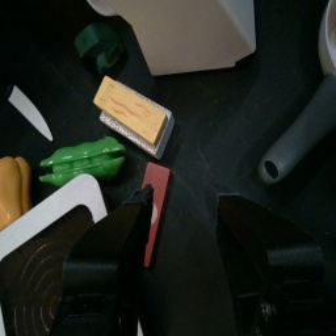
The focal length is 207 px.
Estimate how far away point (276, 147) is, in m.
0.17
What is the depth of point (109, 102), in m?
0.21
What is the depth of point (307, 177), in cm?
18.5
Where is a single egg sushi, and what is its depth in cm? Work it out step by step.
Pixel: (133, 110)
Endpoints: (95, 95), (169, 138)
Apparent span = √((169 − 95)² + (138 − 95)²) = 86 px
True span ≈ 8.2 cm
Depth = focal length × true span / apparent span = 207 × 8.2 / 86 = 19.7 cm
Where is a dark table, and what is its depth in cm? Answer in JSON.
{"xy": [236, 131], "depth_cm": 20.5}
